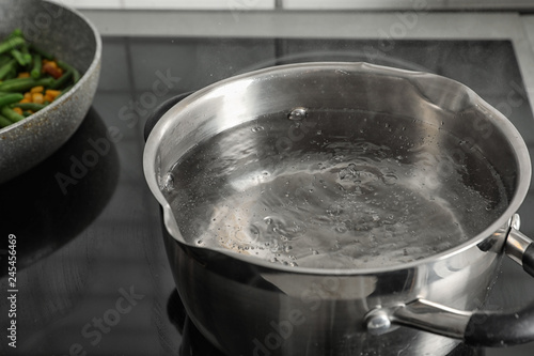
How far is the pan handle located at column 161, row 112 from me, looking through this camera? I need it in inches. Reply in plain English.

Looks like 26.6 inches.

